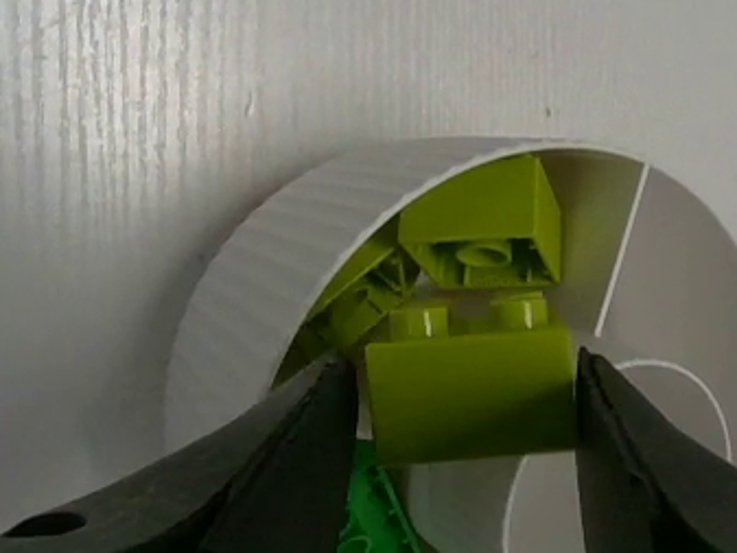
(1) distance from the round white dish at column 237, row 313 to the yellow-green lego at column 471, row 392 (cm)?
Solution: About 7 centimetres.
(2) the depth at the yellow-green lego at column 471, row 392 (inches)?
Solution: Its depth is about 5 inches.
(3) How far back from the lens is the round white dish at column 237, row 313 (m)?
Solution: I'd estimate 0.19 metres.
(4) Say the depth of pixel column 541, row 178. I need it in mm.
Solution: Around 188 millimetres.
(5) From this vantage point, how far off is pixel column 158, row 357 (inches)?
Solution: 10 inches from the camera.
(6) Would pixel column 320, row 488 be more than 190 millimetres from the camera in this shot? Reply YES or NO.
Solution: NO
